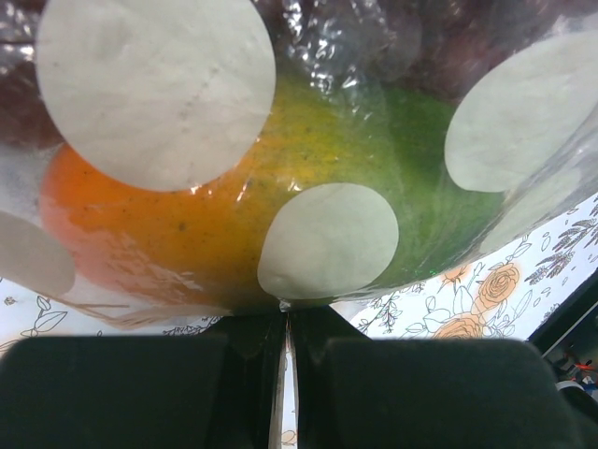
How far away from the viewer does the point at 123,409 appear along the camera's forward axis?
0.030 meters

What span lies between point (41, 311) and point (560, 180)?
16.0cm

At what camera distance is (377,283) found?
84 mm

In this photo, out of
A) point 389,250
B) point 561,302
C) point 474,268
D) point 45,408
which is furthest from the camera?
point 561,302

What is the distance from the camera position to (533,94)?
6.2 cm

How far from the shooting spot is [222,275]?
0.244 feet

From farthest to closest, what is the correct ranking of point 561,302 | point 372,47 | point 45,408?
point 561,302 > point 372,47 > point 45,408

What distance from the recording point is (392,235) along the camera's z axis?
0.074 meters

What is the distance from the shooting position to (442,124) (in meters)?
0.063

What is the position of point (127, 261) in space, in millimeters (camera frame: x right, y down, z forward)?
(-31, 6, 69)

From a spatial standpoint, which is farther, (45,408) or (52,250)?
(52,250)

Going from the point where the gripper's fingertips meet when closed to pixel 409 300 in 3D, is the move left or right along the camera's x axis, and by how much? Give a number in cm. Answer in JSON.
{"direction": "right", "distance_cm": 6.0}

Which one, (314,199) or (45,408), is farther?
(314,199)

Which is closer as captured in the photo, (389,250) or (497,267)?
(389,250)

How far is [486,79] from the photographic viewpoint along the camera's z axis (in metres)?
0.060

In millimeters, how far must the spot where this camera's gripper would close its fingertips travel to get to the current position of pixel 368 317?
55

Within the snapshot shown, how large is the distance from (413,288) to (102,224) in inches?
6.00

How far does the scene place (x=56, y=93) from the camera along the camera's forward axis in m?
0.052

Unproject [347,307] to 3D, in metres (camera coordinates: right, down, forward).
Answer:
(0.026, 0.037, 0.171)

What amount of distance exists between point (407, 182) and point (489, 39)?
0.026m

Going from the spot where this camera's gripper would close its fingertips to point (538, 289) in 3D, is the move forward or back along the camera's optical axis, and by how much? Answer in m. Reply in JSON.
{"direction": "forward", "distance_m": 0.065}

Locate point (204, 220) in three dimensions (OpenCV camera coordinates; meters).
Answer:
(-0.015, -0.001, 0.065)

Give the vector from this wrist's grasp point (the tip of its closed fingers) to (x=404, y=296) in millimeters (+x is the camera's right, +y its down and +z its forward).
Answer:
(57, 15, 31)

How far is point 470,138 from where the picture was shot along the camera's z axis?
0.065 meters

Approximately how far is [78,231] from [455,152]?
0.069 meters

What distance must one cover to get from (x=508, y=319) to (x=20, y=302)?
0.798ft
